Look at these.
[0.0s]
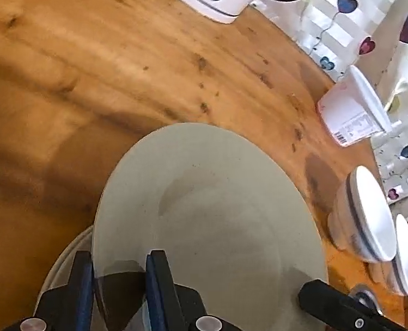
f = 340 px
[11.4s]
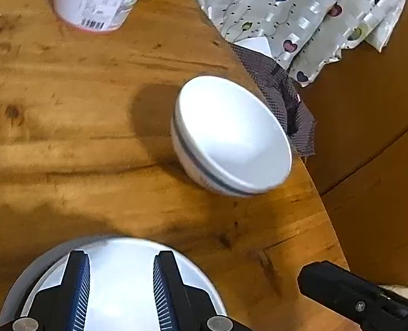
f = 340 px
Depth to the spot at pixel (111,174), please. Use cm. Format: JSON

{"estimate_cm": 25.5}

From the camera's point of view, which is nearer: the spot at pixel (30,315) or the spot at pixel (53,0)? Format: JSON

{"estimate": "spot at pixel (30,315)"}

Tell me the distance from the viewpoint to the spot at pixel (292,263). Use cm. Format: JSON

{"estimate_cm": 31.3}

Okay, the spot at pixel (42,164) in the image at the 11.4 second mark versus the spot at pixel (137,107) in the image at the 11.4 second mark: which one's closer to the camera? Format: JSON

{"estimate": "spot at pixel (42,164) in the image at the 11.4 second mark"}

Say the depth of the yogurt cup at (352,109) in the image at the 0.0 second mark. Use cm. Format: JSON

{"estimate_cm": 46.1}

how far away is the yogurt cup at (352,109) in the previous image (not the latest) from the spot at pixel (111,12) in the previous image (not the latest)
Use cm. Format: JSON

{"estimate_cm": 35.9}

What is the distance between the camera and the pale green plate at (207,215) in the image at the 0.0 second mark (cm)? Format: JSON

{"estimate_cm": 16.5}

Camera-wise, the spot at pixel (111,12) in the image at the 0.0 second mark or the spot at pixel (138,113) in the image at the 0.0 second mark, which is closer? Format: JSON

{"estimate": "spot at pixel (138,113) in the image at the 0.0 second mark"}

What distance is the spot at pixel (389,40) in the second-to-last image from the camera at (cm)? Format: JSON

{"estimate_cm": 60.3}

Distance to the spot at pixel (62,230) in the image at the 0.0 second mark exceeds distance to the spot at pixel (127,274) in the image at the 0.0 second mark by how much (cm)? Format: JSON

{"estimate_cm": 5.1}

